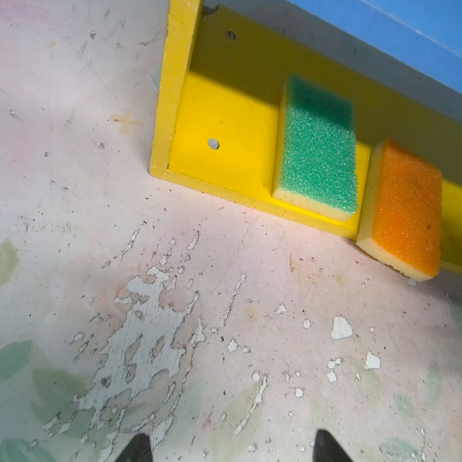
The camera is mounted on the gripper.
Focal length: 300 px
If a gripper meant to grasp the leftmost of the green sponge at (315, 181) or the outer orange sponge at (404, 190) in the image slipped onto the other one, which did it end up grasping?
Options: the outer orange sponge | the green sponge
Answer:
the outer orange sponge
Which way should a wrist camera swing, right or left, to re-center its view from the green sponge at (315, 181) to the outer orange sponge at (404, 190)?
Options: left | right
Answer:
right
